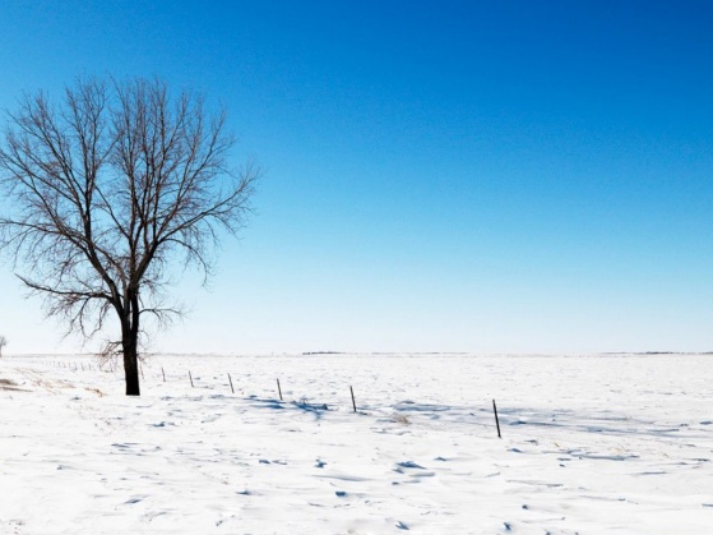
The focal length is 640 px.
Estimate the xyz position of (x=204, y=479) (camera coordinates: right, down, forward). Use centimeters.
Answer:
(-229, 317, 943)

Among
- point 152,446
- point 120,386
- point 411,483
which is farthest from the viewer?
point 120,386

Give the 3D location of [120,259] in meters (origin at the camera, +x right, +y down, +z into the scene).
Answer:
(-8.90, -0.28, 23.18)

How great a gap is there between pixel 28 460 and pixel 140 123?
1709cm

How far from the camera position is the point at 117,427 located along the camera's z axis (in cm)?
1512

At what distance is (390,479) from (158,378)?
32180mm

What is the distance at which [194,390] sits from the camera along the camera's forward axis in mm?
26217

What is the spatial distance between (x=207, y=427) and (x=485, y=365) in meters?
53.0

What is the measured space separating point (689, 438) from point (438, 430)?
5.87m

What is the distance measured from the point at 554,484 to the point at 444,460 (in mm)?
2352

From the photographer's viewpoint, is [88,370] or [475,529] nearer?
[475,529]

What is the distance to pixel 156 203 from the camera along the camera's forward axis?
24.2 m

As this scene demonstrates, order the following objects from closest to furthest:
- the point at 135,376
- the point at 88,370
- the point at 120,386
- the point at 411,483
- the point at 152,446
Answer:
the point at 411,483 → the point at 152,446 → the point at 135,376 → the point at 120,386 → the point at 88,370

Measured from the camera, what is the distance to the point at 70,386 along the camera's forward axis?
3152 cm

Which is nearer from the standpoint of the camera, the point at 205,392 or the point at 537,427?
the point at 537,427

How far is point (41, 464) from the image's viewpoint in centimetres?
973

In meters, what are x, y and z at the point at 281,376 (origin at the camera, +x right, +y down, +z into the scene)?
(-5.23, 7.37, 43.19)

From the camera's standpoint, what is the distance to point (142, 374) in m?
47.8

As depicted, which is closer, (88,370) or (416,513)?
(416,513)

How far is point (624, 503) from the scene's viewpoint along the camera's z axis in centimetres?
899

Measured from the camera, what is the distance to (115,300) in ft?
76.7

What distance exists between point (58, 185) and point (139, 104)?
178 inches

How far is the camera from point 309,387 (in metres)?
30.8
